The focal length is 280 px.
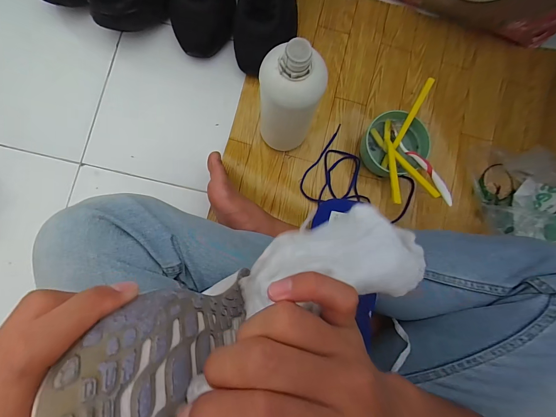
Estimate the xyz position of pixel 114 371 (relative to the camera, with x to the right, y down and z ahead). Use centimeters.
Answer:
(-7.1, 7.1, 12.4)

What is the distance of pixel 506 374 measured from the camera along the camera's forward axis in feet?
0.990

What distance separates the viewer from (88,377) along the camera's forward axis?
11.7cm

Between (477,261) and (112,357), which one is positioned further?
(477,261)

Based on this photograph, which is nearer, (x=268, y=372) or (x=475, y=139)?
(x=268, y=372)

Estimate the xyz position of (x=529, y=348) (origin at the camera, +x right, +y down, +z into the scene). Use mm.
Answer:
(260, 144, 293)

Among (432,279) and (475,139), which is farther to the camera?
(475,139)

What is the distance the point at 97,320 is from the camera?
0.416 feet

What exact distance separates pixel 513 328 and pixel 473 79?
473mm

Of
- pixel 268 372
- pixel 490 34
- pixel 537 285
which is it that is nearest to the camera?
pixel 268 372

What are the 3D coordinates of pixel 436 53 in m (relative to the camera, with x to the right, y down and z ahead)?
(0.313, -0.306, 0.561)

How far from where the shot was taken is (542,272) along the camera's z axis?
307 millimetres

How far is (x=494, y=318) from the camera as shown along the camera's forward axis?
0.321 m

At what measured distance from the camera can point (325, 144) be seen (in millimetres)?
528

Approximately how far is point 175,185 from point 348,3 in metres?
0.488

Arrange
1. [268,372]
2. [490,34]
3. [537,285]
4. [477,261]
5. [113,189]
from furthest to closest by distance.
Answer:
[490,34] > [113,189] > [477,261] > [537,285] > [268,372]

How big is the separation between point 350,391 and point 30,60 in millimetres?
753

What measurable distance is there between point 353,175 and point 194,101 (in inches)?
12.74

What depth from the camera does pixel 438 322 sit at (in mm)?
352

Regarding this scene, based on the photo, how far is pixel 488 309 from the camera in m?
0.325

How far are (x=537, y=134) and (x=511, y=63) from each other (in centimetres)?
14.8

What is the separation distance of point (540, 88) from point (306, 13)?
477 millimetres

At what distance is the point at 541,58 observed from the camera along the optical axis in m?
0.568
